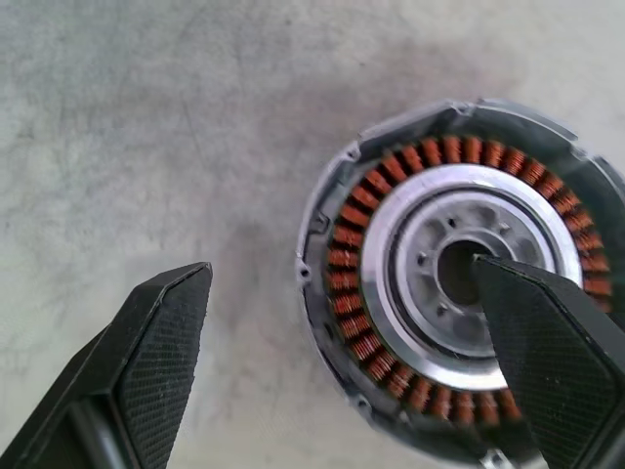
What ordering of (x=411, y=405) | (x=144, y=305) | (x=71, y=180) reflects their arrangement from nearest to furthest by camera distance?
(x=144, y=305), (x=411, y=405), (x=71, y=180)

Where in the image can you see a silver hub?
(460, 264)

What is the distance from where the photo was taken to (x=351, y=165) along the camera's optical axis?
11.4 cm

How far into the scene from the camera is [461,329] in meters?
0.105

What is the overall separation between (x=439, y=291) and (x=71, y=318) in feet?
0.370

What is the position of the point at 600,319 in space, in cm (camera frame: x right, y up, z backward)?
(4.9, -1.4, -6.5)

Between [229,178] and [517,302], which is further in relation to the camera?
[229,178]

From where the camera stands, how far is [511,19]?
154mm

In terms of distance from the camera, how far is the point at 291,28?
14.4cm

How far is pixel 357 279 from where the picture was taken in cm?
10.7

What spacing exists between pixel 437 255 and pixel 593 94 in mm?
106

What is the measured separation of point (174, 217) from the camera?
129 millimetres

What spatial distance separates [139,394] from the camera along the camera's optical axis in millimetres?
62

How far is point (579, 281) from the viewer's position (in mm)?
106

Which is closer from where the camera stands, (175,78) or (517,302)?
(517,302)

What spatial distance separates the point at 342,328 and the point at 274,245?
0.038m

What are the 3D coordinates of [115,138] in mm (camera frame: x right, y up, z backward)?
(-67, 34, -133)

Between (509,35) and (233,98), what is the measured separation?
0.112 meters
